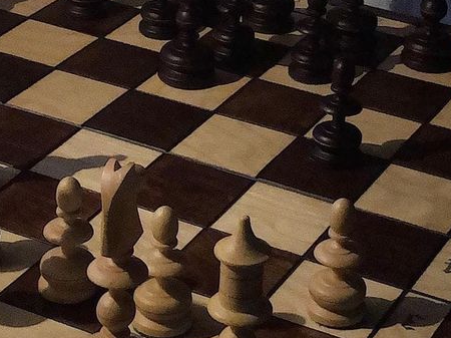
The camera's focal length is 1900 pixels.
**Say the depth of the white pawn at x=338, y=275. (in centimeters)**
around 85.3 centimeters

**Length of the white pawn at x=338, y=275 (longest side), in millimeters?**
around 58 millimeters

